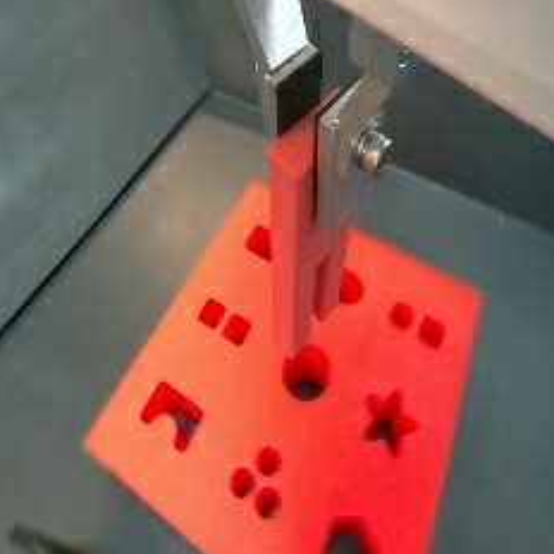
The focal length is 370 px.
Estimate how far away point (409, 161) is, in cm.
44.1
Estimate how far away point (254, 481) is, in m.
0.25
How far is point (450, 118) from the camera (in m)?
0.40
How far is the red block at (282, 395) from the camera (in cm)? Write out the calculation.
Real size ≈ 22.6 cm
Edge pixels: (155, 332), (442, 475)
Size in the image = √((442 - 155)² + (475 - 332)²) = 321 px
Distance from the camera = focal length · real size / size in the image = 370 · 22.6 / 321 = 26.0 cm
